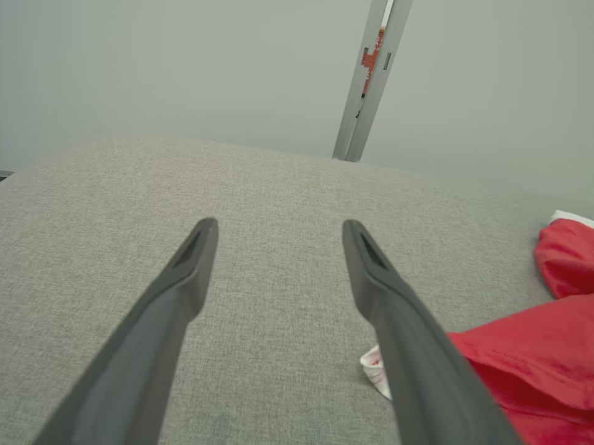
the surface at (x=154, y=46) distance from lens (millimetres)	613
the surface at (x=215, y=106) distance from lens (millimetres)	697
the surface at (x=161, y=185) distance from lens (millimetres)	312
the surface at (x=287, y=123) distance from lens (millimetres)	732
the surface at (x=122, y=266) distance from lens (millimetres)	219
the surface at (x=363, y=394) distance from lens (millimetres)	185
